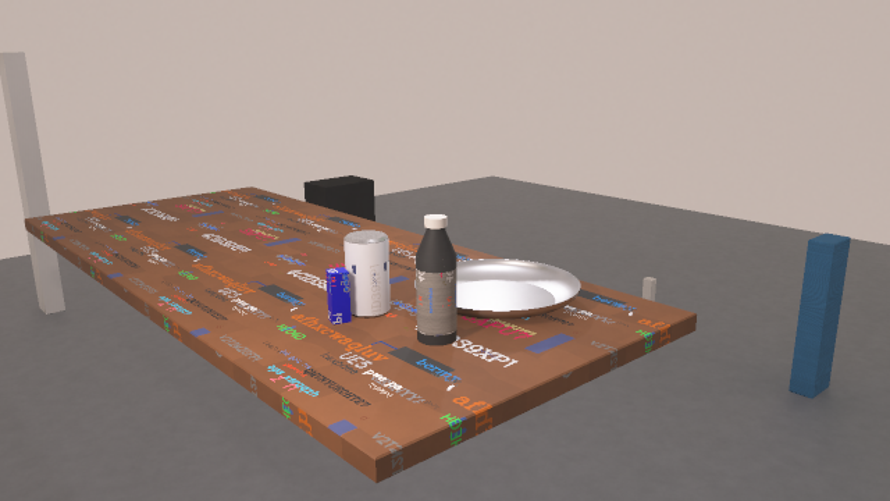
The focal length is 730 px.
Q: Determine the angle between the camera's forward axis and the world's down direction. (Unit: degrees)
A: 74
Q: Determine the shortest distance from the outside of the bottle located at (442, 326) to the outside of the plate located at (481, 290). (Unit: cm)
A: 1.9
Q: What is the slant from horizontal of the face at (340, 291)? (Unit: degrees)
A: 90
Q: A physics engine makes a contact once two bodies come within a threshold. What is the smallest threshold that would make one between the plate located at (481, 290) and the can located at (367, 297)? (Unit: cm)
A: 4.1
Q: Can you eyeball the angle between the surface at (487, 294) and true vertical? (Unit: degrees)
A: 90
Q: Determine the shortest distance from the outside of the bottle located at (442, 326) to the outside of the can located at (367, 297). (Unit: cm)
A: 9.1
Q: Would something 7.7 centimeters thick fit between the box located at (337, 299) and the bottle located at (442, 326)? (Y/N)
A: Y
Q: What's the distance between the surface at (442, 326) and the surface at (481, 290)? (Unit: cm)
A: 22.8
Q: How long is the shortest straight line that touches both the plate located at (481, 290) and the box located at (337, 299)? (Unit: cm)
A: 10.8
